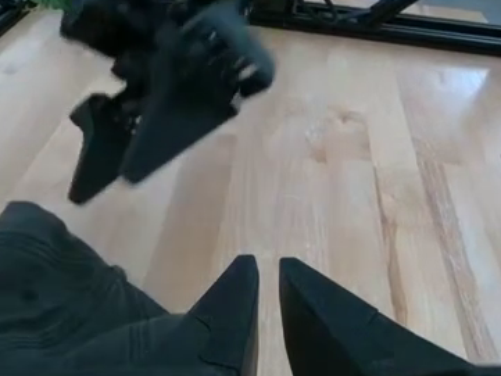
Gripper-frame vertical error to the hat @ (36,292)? 110 millimeters down
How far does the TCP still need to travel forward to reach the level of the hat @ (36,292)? Roughly 163 millimeters
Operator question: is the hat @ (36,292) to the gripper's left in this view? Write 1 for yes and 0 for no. 1
